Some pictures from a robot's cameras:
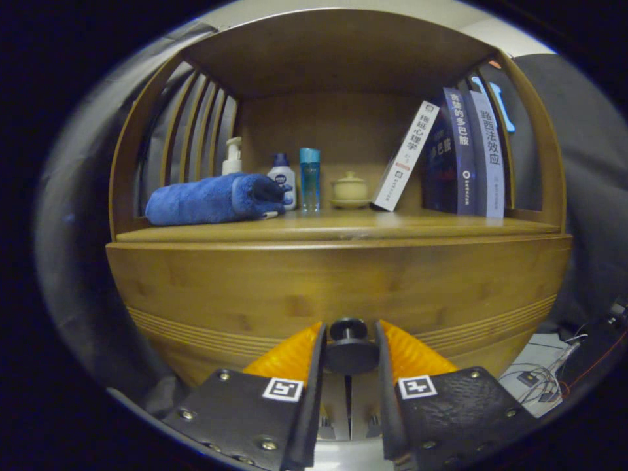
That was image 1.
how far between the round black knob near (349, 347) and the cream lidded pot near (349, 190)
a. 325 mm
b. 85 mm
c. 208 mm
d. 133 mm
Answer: a
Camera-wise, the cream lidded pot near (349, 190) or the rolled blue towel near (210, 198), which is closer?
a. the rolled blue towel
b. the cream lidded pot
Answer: a
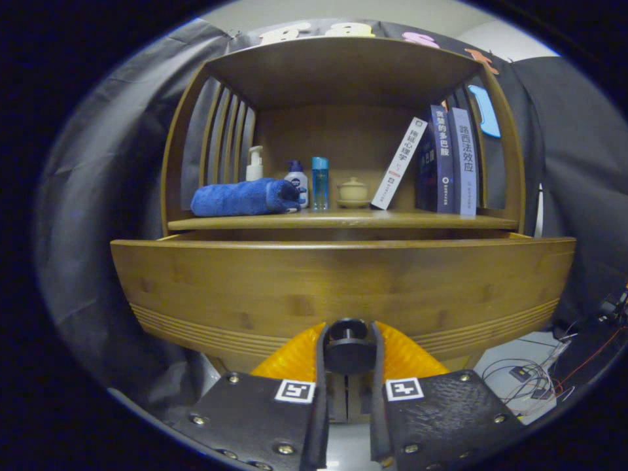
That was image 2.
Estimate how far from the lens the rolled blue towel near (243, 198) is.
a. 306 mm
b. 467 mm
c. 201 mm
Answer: a
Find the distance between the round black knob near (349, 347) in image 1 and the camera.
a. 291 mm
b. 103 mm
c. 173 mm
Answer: b
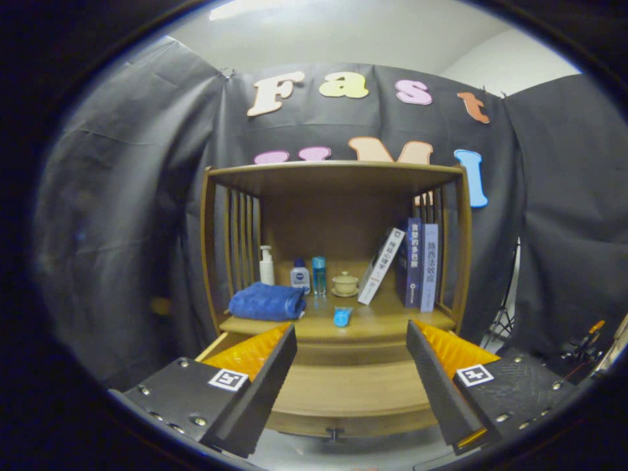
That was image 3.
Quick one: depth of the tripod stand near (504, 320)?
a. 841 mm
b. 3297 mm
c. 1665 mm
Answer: a
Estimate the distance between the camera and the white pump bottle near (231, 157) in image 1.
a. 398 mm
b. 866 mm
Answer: a
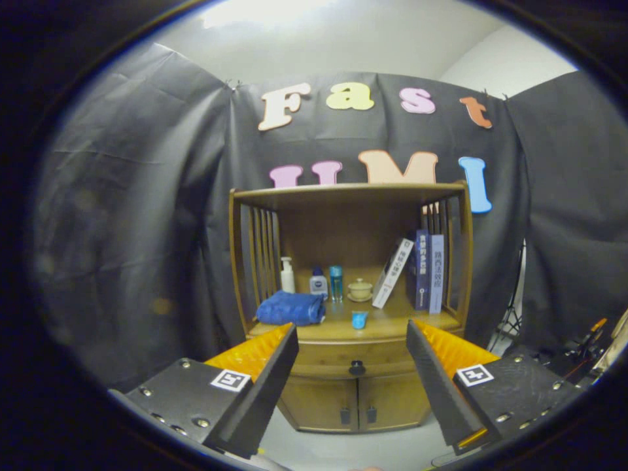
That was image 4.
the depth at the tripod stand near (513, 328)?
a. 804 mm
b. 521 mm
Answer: a
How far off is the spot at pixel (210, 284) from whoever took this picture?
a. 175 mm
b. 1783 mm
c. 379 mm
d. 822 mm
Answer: d
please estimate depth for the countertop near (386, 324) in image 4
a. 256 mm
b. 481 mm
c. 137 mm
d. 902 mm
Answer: b
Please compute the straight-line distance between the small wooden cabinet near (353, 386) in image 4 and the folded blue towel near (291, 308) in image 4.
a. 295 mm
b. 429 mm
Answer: a
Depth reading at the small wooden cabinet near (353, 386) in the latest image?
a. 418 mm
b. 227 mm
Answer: a
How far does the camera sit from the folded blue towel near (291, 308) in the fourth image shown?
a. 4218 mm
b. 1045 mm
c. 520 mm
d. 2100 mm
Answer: c
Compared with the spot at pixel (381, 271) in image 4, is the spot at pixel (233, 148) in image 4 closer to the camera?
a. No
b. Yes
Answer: a
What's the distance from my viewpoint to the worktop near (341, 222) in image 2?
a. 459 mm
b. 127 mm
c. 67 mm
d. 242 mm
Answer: d
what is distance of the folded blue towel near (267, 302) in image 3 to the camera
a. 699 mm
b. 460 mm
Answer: b
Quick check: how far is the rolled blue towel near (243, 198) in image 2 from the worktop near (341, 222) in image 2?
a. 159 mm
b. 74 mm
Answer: a
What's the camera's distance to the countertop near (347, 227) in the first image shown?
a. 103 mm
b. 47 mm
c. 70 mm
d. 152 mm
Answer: d
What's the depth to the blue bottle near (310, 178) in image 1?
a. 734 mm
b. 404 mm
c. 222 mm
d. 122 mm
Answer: b
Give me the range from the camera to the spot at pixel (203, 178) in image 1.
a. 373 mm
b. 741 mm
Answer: a
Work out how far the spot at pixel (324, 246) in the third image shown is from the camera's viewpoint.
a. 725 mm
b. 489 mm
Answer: a
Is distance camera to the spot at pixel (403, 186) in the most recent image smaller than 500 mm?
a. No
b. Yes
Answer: b
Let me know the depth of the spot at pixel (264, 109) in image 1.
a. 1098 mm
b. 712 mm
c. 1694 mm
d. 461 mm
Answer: d
